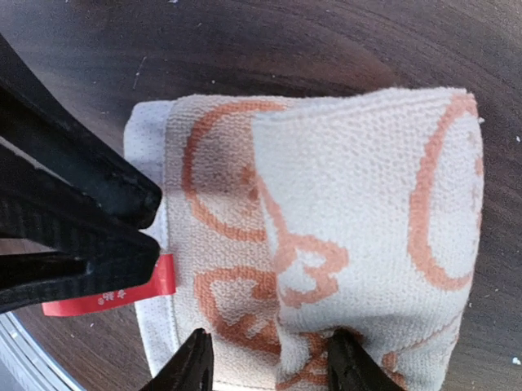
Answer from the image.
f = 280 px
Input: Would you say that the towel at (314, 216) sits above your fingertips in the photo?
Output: Yes.
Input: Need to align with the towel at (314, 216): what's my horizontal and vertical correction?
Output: 10 millimetres to the right and 57 millimetres up to line up with the towel.
